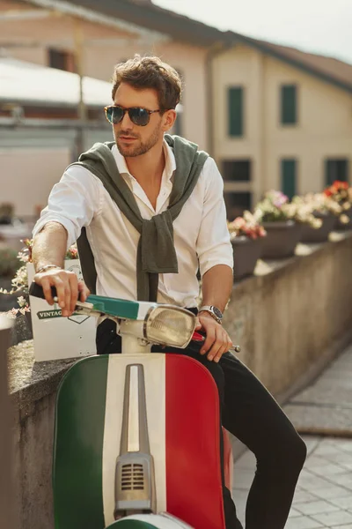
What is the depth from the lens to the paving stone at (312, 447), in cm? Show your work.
Edge pixels: (307, 436), (307, 457)
Physical span across the line of sight ≈ 10.5 cm
Span in the image = 457 - 436 = 21 px
Focal length ≈ 1000 px
Depth = focal length * physical span / span in the image = 1000 * 10.5 / 21 = 500.0 cm
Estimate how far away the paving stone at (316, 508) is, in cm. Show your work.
Edge pixels: (297, 510), (338, 505)
Physical span across the line of sight ≈ 16.5 cm
Span in the image = sqrt((338 - 297)^2 + (510 - 505)^2) = 41 px
Depth = focal length * physical span / span in the image = 1000 * 16.5 / 41 = 402.4 cm
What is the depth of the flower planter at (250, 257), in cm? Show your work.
Edge pixels: (237, 237), (237, 282)
Physical span across the line of sight ≈ 22.8 cm
Span in the image = 282 - 237 = 45 px
Depth = focal length * physical span / span in the image = 1000 * 22.8 / 45 = 506.7 cm
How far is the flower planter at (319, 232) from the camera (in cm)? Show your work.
Edge pixels: (301, 227), (333, 227)
Physical span across the line of sight ≈ 25.0 cm
Span in the image = 333 - 301 = 32 px
Depth = focal length * physical span / span in the image = 1000 * 25.0 / 32 = 781.2 cm
